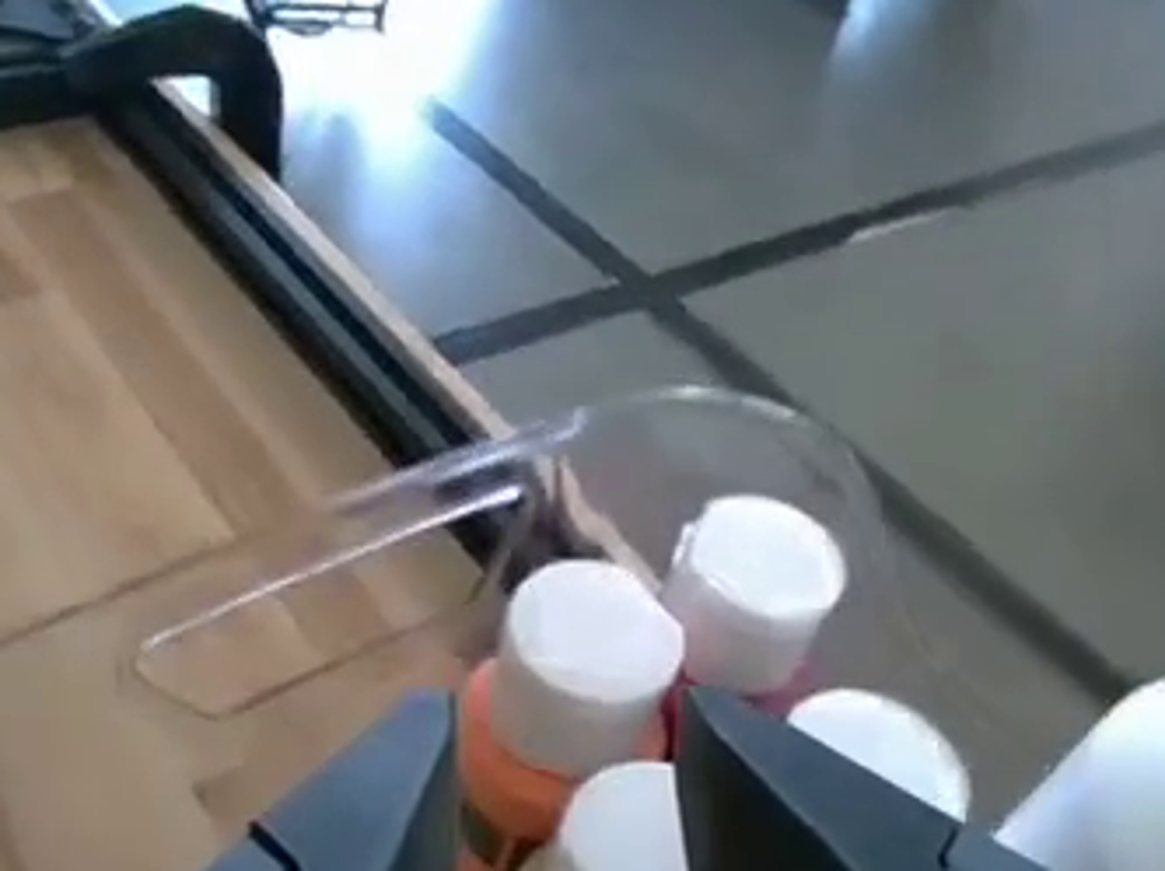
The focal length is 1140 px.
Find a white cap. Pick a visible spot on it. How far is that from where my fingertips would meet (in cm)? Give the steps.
Where the fingertips would meet: pixel (593, 744), depth ≈ 10.9 cm
White cap: pixel (757, 564), depth ≈ 18.2 cm
Forward = object depth - fingertip depth = 18.2 - 10.9 = 7.3 cm
Right of the fingertips ≈ 3.4 cm
Down from the fingertips ≈ -1.6 cm
Straight-line distance = √(forward² + right² + down²) = √(7.3² + 3.4² + (-1.6)²) = 8.2 cm
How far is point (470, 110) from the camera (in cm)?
216.3
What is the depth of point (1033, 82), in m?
2.629
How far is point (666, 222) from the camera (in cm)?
199.5
